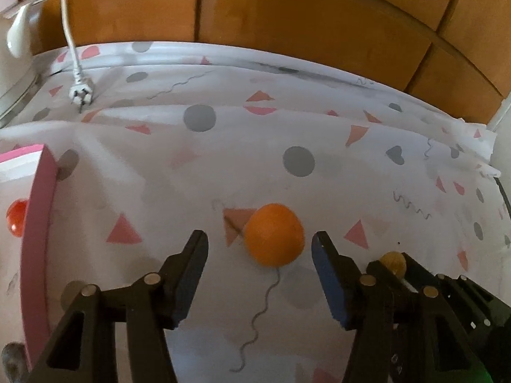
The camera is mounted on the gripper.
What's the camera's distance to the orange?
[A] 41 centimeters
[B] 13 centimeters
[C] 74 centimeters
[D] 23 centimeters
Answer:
[B] 13 centimeters
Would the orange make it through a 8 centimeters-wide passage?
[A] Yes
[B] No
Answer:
[A] Yes
